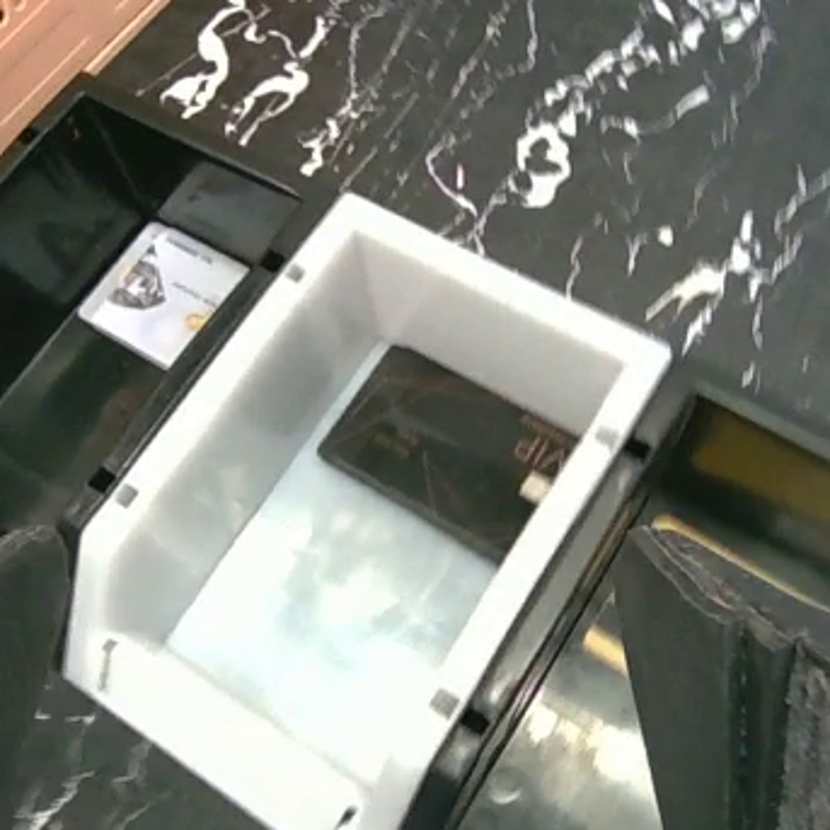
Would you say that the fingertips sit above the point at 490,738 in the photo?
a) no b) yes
b) yes
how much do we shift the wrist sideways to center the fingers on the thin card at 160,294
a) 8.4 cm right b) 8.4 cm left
b) 8.4 cm left
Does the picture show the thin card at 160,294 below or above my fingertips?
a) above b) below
a) above
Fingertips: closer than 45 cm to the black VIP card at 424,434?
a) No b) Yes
b) Yes
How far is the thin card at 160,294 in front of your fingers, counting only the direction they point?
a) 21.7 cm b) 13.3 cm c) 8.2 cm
a) 21.7 cm
